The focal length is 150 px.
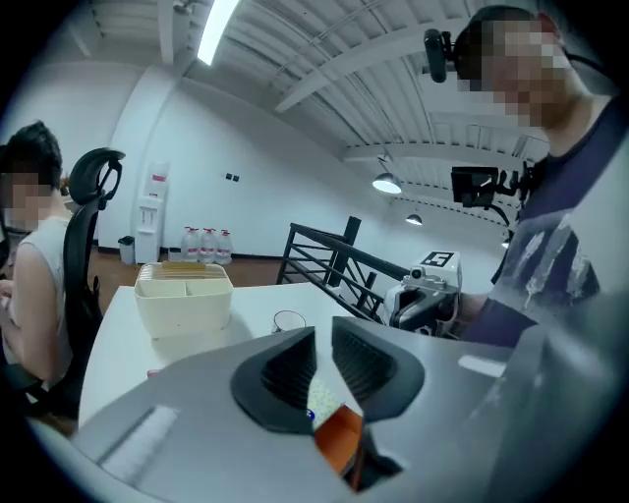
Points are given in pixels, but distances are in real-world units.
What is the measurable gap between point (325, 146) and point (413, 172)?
185.0 cm

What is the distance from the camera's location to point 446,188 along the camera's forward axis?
2489 mm

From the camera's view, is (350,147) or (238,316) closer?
(238,316)

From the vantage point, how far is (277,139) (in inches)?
76.10

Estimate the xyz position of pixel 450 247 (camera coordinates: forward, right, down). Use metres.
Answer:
(2.688, 3.013, -0.049)

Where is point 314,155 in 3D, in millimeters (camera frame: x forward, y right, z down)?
(2371, -53, -1658)

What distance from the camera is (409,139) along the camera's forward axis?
190.2 cm

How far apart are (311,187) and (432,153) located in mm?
2088

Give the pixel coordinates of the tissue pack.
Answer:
(321,398)

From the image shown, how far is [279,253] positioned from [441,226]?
363.3 cm

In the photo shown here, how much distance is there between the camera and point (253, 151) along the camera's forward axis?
70.34 inches

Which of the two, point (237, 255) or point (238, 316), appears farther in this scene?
point (237, 255)

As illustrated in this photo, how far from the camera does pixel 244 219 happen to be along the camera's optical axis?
1.99 m

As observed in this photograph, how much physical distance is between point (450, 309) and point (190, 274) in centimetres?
54.1

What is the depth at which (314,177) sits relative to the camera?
248.4cm

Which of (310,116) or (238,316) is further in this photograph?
(310,116)

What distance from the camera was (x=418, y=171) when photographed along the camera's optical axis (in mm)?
2449

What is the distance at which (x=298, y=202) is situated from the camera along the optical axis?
2.44m
